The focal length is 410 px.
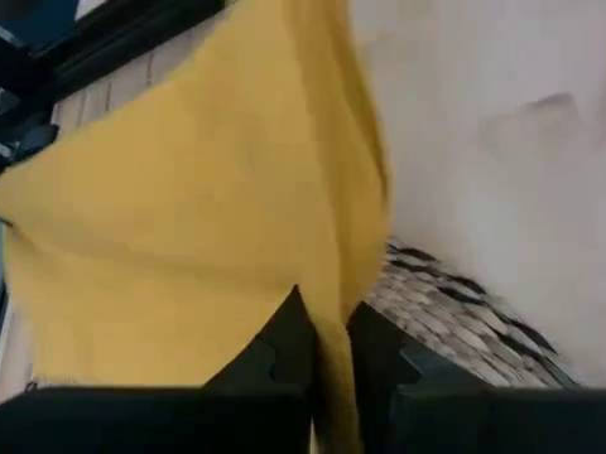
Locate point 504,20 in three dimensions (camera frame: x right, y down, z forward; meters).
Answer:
(0.101, -0.104, 0.212)

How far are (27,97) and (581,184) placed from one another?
463 millimetres

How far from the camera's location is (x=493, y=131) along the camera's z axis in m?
0.195

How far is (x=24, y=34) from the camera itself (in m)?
0.379

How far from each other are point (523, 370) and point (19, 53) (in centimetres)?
47.2

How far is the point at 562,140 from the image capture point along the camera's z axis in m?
0.180

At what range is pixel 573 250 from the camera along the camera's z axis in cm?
16.4

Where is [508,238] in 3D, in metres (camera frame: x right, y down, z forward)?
(0.085, 0.005, 0.175)

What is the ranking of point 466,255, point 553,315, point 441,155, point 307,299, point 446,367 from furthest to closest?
point 441,155, point 466,255, point 553,315, point 307,299, point 446,367

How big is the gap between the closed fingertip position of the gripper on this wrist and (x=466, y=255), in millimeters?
97

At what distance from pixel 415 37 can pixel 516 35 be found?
51mm

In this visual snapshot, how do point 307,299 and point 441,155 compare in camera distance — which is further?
point 441,155

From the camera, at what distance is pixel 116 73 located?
37.2cm

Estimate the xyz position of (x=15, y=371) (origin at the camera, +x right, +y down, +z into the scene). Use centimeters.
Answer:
(-21.5, 10.8, 28.8)

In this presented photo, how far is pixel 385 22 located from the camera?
0.247 metres

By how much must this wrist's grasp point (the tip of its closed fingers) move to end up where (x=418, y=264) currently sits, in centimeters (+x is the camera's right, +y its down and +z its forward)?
(4.7, -0.3, 7.5)

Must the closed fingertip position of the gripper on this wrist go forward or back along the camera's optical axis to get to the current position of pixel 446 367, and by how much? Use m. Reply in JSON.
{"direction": "back", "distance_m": 0.045}

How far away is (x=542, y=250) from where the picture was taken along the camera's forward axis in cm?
16.8

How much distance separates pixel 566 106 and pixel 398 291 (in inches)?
4.27

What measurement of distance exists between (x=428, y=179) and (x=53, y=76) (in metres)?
0.388

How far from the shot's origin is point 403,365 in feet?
0.210

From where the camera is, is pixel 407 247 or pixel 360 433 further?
pixel 407 247

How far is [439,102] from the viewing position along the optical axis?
0.212 m

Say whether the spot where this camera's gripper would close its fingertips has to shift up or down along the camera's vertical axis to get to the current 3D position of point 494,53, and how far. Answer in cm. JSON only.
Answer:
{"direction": "up", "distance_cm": 10.6}

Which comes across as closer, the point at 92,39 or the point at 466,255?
the point at 466,255

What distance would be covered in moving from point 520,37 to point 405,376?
20.6 cm

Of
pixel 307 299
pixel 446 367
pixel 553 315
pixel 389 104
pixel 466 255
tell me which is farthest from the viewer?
pixel 389 104
